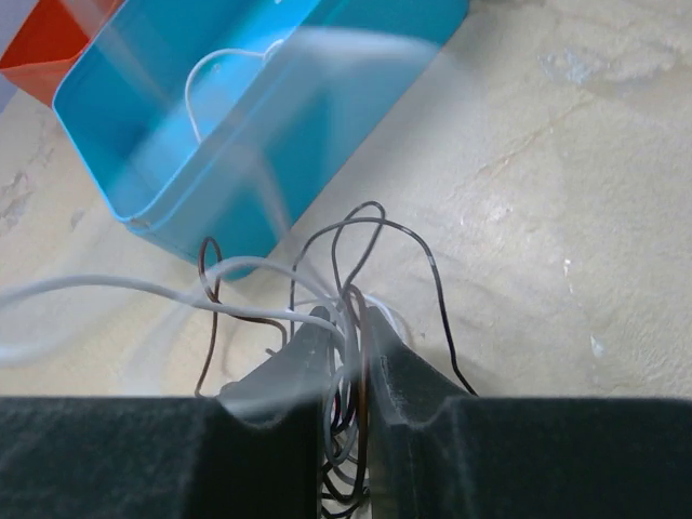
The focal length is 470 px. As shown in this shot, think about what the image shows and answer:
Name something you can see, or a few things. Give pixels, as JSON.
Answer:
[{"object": "blurred white strand", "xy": [100, 281]}]

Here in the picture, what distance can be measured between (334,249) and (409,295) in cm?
4.3

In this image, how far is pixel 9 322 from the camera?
0.33 metres

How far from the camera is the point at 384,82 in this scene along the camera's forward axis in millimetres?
208

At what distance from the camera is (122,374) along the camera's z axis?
0.790ft

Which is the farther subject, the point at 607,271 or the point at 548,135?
the point at 548,135

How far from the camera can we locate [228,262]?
208 mm

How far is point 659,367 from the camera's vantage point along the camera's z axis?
0.12 metres

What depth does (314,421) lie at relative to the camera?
0.09m

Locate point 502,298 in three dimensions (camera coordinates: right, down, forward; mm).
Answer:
(52, 13, 154)

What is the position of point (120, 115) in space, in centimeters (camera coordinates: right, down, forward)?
(-15.4, -9.8, 32.2)

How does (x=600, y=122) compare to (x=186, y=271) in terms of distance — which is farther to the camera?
(x=186, y=271)

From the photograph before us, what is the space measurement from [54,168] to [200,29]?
18.7cm

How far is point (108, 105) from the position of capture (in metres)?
0.31

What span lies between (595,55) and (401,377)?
6.06 inches

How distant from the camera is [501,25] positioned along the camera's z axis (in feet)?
0.67

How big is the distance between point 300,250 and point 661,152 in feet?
0.46

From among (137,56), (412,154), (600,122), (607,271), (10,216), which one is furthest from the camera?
(10,216)
